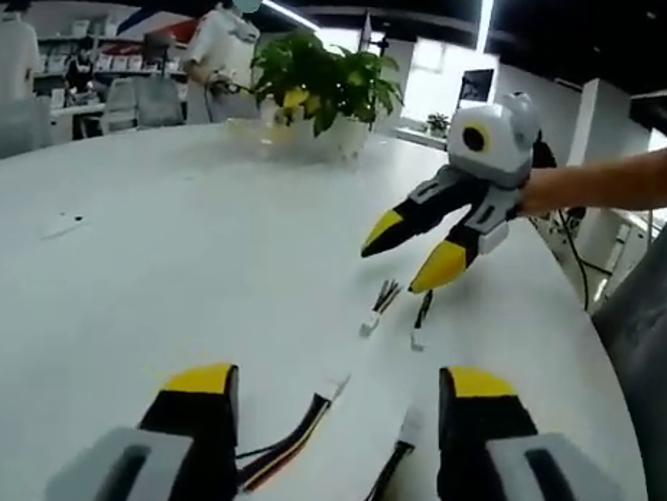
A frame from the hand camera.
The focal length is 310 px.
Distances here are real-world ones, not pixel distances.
Q: I'd like to know the distance between the spot at pixel [602, 182] and the spot at pixel [262, 197]. No need to be exact.
A: 45 cm
Q: I'd like to know the distance between the spot at pixel [550, 90] and the spot at pixel [110, 351]. No need to be exact.
A: 550 cm
Q: I'd like to know the distance between the spot at pixel [566, 139] and the spot at pixel [251, 231]. No need to be exact.
A: 521 cm
Q: What depth would a depth sensor at the camera report for the spot at pixel [602, 182]? No need to be exact.
A: 24 cm
Q: Find the distance between the spot at pixel [251, 231] and the camera. No need to be exact.
A: 32 cm
Q: What's the depth of the spot at pixel [110, 351] in this frame? No need to be exact.
A: 14 cm
Q: Of the two, the spot at pixel [566, 139] and the spot at pixel [225, 163], which is closest to the camera?
A: the spot at pixel [225, 163]
